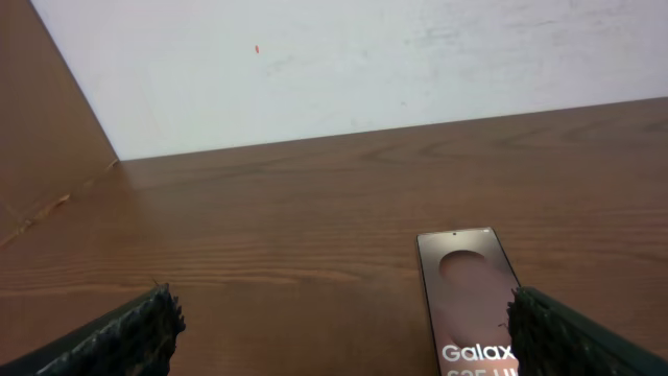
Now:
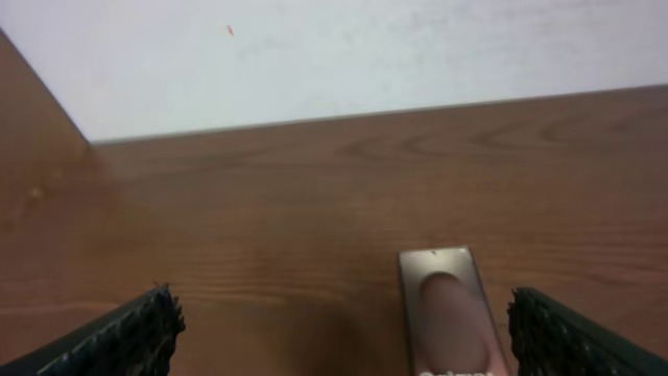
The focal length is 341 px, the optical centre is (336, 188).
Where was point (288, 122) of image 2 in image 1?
[308, 139]
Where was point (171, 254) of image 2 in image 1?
[184, 243]
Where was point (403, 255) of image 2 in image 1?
[421, 237]
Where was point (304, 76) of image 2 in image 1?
[324, 93]
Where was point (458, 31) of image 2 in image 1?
[470, 46]
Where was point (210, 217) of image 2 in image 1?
[225, 213]
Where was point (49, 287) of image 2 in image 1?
[60, 273]
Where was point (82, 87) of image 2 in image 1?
[122, 106]
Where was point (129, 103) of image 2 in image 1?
[161, 121]
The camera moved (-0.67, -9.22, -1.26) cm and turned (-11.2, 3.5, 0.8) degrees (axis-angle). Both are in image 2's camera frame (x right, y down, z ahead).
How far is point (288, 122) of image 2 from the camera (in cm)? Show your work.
Match in image 1: (308, 139)
Lens distortion: small
With the camera's turn undone = (308, 139) rotated by (11.2, -3.5, -0.8) degrees = (284, 68)
Disparity in y = 68 - 122 = -54 px
Pixels from centre = 68 - 188 = -120 px
Depth = (focal length * move down - pixels from centre * move ahead) / disparity = (341 * (-9.22) - (-120) * (-1.26)) / (-54) = (-3144.02 - 151.2) / (-54) = -3295.22 / (-54) = 61.0 cm
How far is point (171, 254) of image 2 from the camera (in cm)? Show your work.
Match in image 1: (184, 243)
Lens distortion: small
With the camera's turn undone = (184, 243) rotated by (11.2, -3.5, -0.8) degrees = (161, 179)
Disparity in y = 179 - 254 = -75 px
Pixels from centre = 179 - 188 = -9 px
Depth = (focal length * move down - pixels from centre * move ahead) / disparity = (341 * (-9.22) - (-9) * (-1.26)) / (-75) = (-3144.02 - 11.34) / (-75) = -3155.36 / (-75) = 42.1 cm
